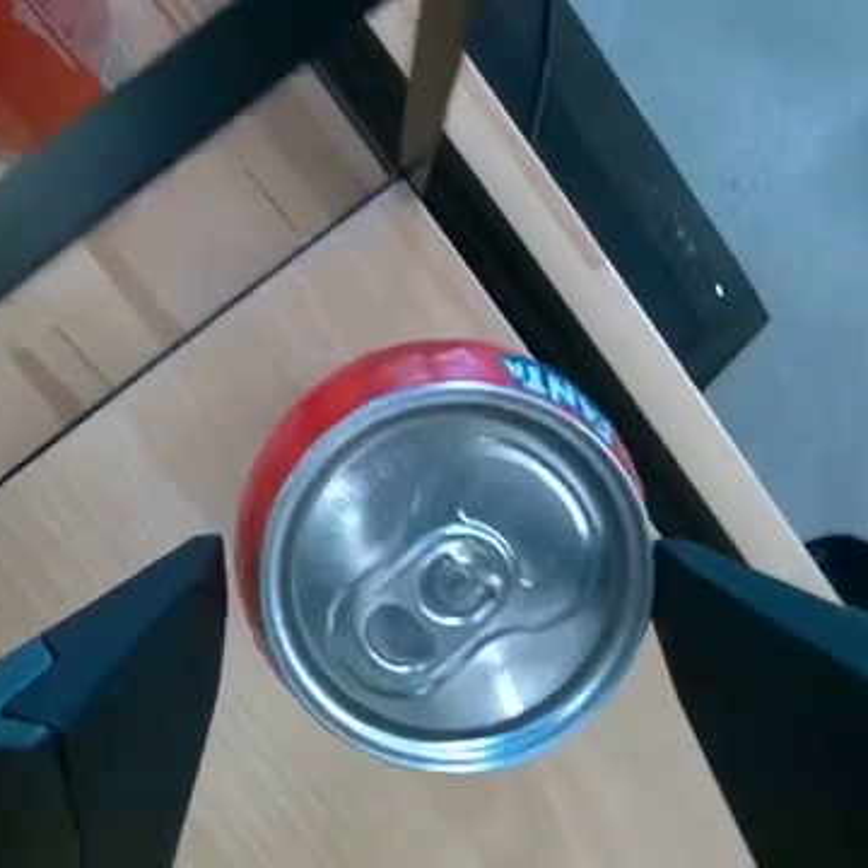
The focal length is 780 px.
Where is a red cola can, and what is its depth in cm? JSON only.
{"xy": [447, 534], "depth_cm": 10.5}
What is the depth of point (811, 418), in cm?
115.5
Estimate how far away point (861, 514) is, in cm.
117.3
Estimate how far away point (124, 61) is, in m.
0.26
